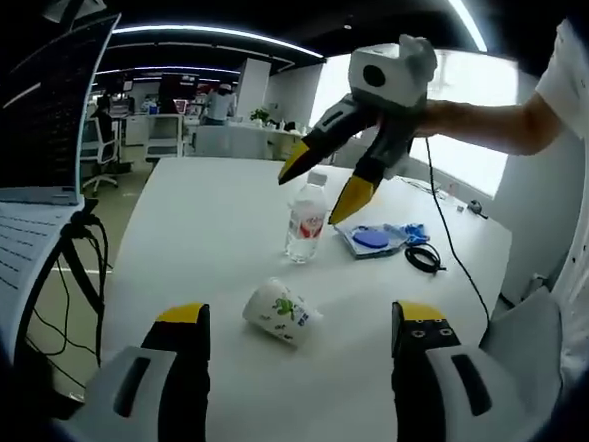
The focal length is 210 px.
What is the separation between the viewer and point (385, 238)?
53.8 cm

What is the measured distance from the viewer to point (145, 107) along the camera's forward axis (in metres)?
4.087

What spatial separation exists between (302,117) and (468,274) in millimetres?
5143

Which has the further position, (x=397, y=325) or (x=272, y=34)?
(x=272, y=34)

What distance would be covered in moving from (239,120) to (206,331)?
4.754 meters

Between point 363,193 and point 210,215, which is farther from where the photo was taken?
point 210,215

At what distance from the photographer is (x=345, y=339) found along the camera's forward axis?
261mm

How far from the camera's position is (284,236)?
47.9 cm

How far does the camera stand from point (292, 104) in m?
5.117

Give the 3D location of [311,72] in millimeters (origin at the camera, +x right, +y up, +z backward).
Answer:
(403, 3718, -4321)

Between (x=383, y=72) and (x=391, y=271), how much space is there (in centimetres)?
40.4

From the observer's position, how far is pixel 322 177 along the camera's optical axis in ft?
1.097

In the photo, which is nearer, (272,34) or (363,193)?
(363,193)

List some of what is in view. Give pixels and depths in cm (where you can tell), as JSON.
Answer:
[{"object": "paper cup", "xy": [281, 312], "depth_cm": 22.7}, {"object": "blue packet", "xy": [375, 240], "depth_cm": 51.8}, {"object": "water bottle", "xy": [306, 219]}, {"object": "white table", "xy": [195, 235], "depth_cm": 40.7}]

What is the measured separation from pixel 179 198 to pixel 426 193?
5.142 feet

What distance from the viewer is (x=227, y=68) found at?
4.972 m

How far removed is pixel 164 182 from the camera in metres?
0.608

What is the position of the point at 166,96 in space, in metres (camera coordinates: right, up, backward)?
(-1.845, 1.739, -2.193)
